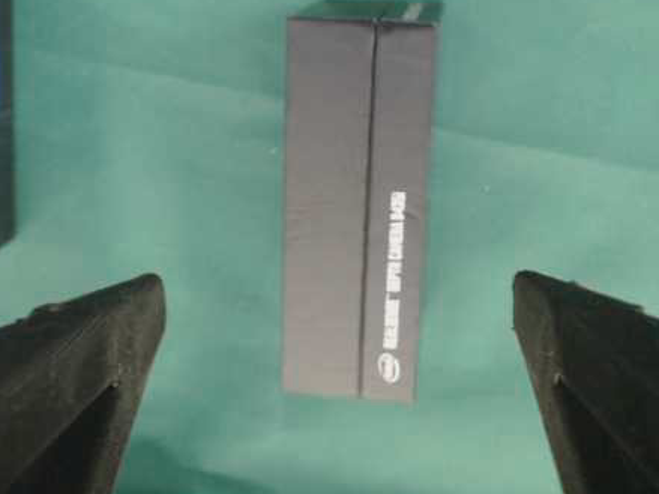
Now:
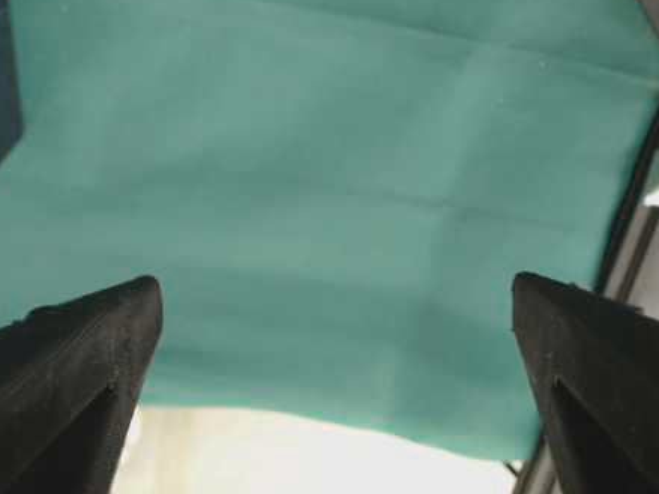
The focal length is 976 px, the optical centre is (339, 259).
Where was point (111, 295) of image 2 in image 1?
on the gripper
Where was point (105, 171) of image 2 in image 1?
[500, 353]
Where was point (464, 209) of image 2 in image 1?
out of view
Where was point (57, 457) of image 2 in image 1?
on the gripper
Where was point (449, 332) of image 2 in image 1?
out of view
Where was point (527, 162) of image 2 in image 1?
out of view
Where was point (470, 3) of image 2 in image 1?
out of view
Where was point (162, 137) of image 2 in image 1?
hidden
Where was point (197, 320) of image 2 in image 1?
out of view
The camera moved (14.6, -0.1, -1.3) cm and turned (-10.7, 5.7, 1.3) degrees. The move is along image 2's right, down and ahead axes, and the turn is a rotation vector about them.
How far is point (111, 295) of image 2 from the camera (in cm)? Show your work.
In image 1: it moves with the camera, so can't triangulate
Estimated depth ≈ 14.0 cm
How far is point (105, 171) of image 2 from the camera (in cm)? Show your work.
In image 1: (500, 353)
Lens distortion: small
With the camera's turn undone = (500, 353) rotated by (10.7, -5.7, -1.3) degrees = (401, 167)
Shift in x = 401 − 105 = 296 px
Pixels from centre = 401 − 339 = 62 px
Depth = (focal length × move right − pixels from centre × move ahead) / shift = (976 × 14.6 − 62 × (-1.3)) / 296 = (14249.6 − (-80.6)) / 296 = 14330.2 / 296 = 48.4 cm
